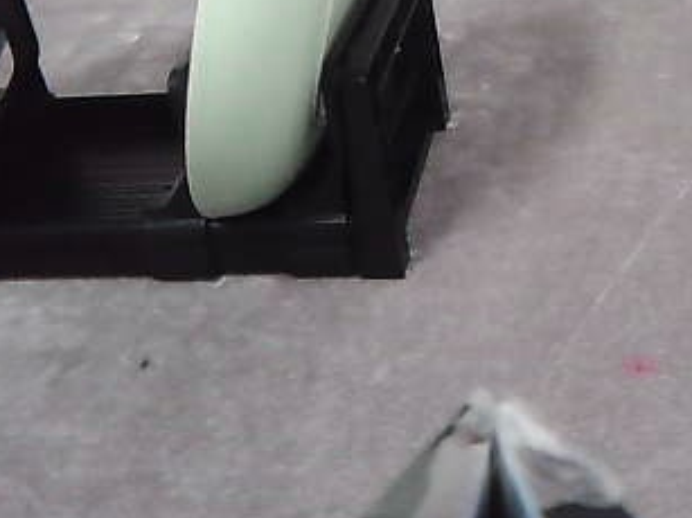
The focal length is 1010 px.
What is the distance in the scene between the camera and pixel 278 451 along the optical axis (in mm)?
304

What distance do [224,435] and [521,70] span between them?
0.246 metres

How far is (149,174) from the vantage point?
448 mm

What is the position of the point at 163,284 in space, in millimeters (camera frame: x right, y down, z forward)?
(-66, 9, 386)

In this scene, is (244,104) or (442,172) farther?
(442,172)

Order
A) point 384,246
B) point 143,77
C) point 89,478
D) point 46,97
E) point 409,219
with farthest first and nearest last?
point 143,77
point 46,97
point 409,219
point 384,246
point 89,478

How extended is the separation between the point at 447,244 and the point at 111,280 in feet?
0.411

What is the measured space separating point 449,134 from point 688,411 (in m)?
0.193

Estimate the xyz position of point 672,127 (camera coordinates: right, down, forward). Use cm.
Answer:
(13.5, -5.5, 40.8)

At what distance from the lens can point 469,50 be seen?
19.78 inches

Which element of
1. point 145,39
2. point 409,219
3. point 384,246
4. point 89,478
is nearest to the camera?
point 89,478

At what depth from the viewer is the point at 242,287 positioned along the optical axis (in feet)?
1.230

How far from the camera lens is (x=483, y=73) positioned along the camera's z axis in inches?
18.93

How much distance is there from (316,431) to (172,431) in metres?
0.045

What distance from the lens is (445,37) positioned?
0.520 m

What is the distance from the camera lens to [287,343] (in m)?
0.344

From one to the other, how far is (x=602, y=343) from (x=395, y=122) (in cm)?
11.1

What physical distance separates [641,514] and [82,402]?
180 millimetres

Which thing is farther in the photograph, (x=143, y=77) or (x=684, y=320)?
(x=143, y=77)

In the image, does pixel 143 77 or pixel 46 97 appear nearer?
pixel 46 97

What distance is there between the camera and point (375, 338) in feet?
1.103

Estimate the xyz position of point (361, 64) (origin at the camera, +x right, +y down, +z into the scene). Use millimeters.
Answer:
(5, -62, 321)

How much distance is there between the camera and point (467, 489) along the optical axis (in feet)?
0.339
